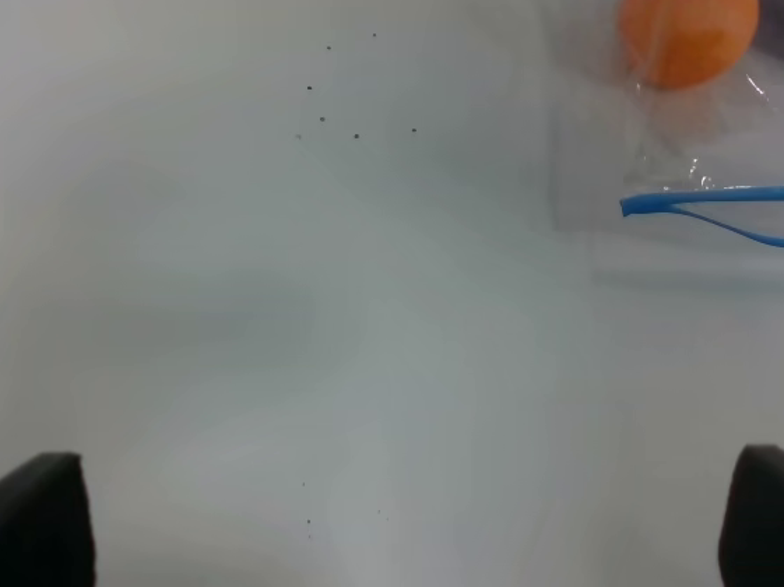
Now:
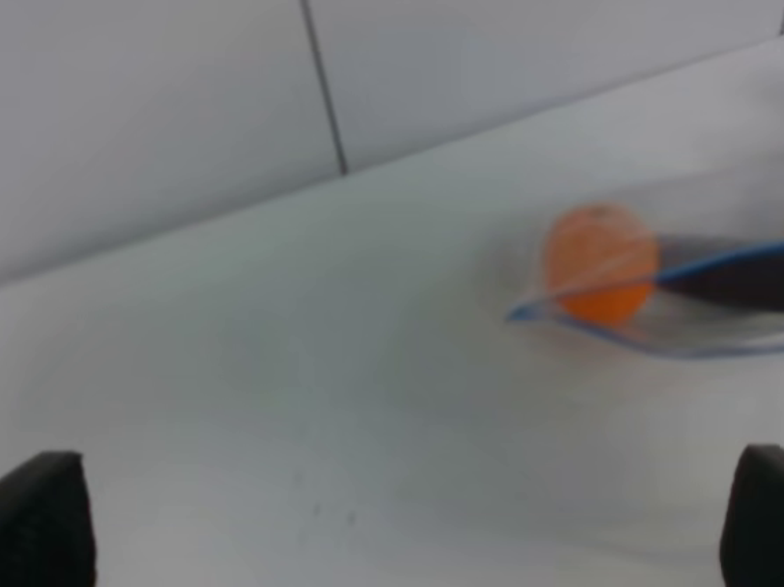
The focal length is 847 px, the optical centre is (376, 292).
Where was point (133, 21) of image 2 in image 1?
out of view
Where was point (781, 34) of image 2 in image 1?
out of view
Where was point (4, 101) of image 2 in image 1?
out of view
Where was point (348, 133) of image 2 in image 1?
out of view
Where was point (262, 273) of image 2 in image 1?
out of view
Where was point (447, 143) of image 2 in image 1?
out of view
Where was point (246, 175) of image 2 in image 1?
out of view
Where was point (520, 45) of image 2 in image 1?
out of view
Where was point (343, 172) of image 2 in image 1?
out of view
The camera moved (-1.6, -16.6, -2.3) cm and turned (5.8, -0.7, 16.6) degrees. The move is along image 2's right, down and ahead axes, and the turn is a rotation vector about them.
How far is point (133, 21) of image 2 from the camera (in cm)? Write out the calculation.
In image 1: out of view, so can't triangulate
Depth by eye ~ 60.0 cm
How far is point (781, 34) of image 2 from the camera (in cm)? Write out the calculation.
In image 1: out of view, so can't triangulate
Depth by eye ~ 70.9 cm
